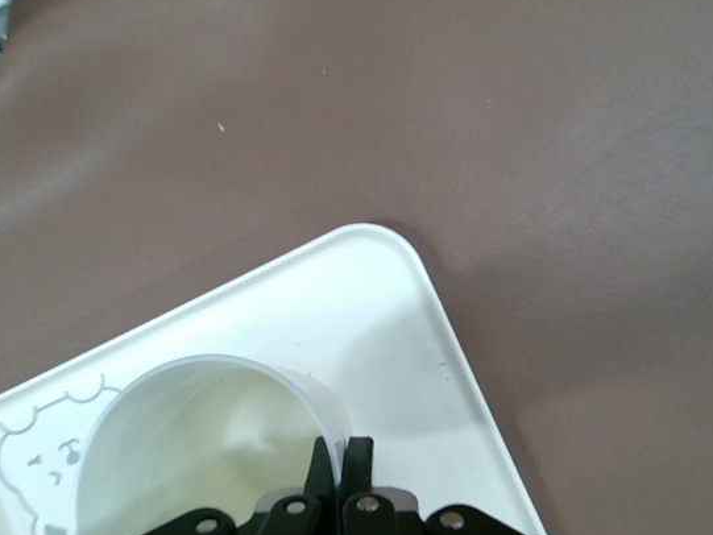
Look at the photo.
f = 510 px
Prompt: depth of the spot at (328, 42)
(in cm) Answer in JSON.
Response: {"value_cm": 27.8}

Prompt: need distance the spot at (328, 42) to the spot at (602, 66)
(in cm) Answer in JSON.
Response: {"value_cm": 14.2}

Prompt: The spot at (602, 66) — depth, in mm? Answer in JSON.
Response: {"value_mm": 248}

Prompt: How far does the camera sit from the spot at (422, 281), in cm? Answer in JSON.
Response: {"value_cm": 26.1}

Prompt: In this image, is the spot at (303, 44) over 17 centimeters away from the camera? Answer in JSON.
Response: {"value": true}

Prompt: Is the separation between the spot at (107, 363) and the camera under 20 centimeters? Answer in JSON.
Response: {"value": false}

